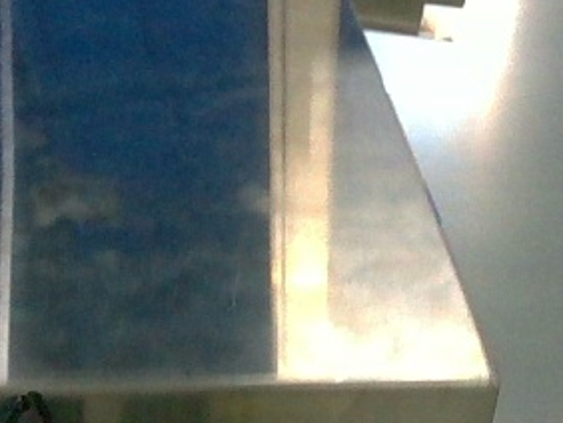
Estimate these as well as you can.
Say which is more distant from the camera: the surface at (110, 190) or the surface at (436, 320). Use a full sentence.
Between the surface at (110, 190) and the surface at (436, 320), the more distant from the lens is the surface at (110, 190).
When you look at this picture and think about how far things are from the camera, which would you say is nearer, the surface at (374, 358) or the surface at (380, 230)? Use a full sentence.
Checking the surface at (374, 358) against the surface at (380, 230), the one with less depth is the surface at (374, 358).
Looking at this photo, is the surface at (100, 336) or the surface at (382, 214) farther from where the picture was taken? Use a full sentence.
For the surface at (100, 336) versus the surface at (382, 214), the deeper object is the surface at (382, 214).
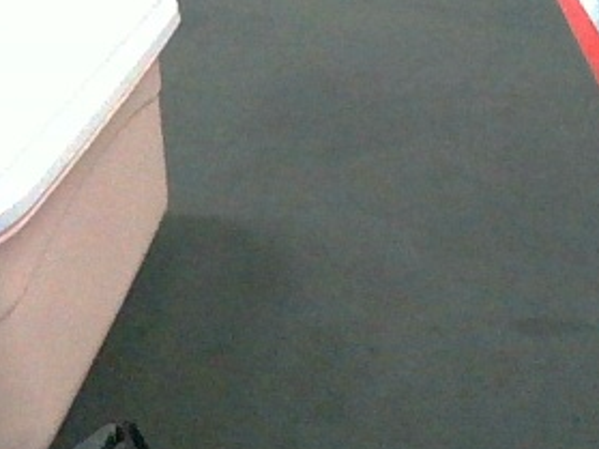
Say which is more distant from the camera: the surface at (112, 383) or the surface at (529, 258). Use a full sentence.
Between the surface at (112, 383) and the surface at (529, 258), the more distant from the lens is the surface at (529, 258).
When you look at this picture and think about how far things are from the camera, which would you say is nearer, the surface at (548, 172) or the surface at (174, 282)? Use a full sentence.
Checking the surface at (548, 172) against the surface at (174, 282), the one with less depth is the surface at (174, 282).
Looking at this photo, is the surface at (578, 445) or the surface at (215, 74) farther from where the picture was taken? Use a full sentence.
For the surface at (578, 445) versus the surface at (215, 74), the deeper object is the surface at (215, 74).
